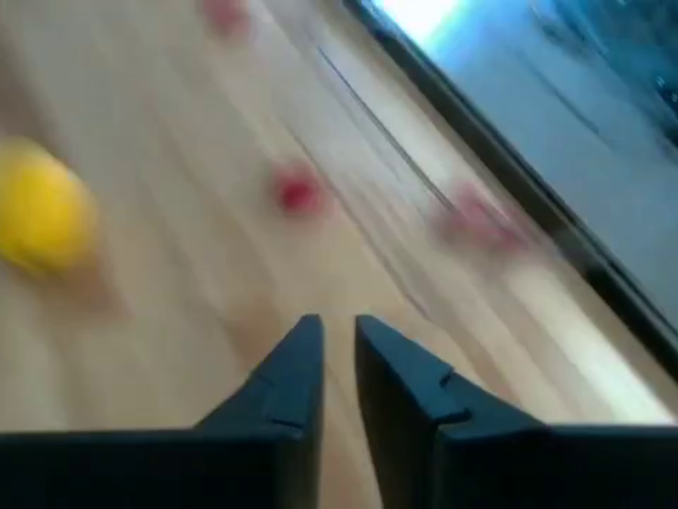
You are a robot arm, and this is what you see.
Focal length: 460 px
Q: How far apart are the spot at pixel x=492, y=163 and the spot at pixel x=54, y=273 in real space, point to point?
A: approx. 0.348 m
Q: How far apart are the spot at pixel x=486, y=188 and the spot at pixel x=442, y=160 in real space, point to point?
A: approx. 0.044 m
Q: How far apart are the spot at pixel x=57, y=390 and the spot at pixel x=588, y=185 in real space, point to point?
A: approx. 2.067 m
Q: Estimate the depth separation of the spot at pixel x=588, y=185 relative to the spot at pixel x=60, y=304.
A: approx. 1.671 m
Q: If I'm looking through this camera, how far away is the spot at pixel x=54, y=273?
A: approx. 0.247 m
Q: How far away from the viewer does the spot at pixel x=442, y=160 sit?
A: approx. 0.406 m
